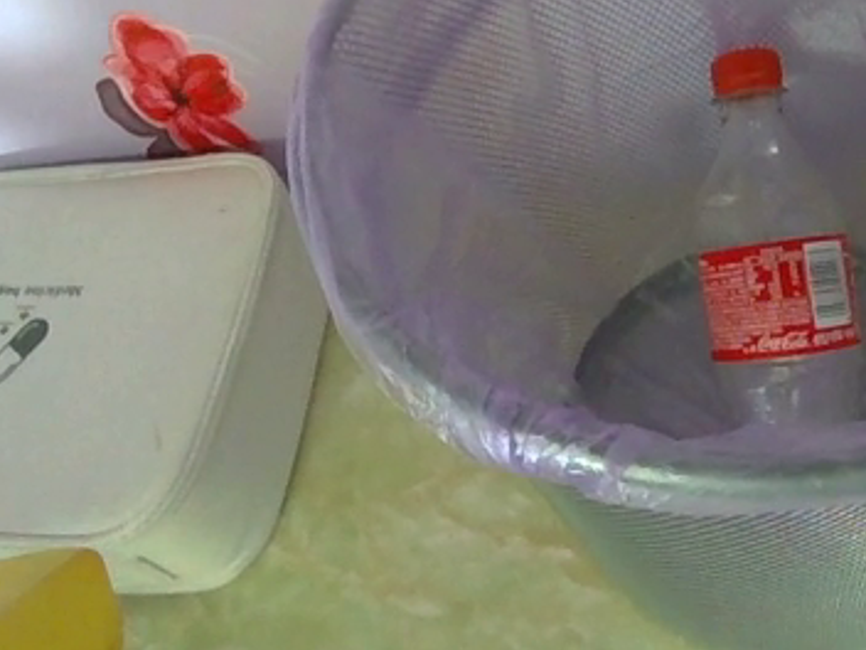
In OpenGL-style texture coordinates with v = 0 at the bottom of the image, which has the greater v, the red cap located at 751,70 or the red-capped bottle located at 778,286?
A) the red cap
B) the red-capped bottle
A)
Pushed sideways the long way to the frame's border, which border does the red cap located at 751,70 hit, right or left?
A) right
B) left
B)
